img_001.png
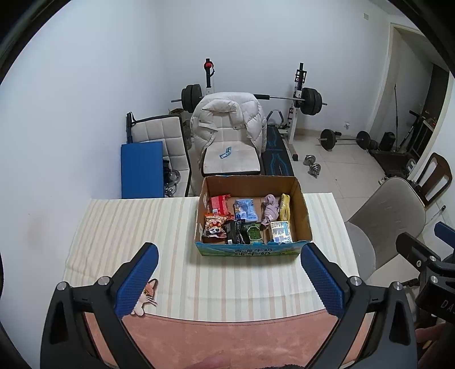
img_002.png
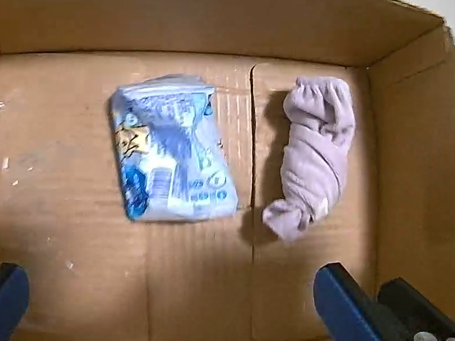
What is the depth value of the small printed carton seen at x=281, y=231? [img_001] 0.50 meters
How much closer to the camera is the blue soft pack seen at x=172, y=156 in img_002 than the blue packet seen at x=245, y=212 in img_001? 0.36 meters
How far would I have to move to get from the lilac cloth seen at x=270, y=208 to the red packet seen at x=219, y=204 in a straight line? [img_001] 0.17 meters
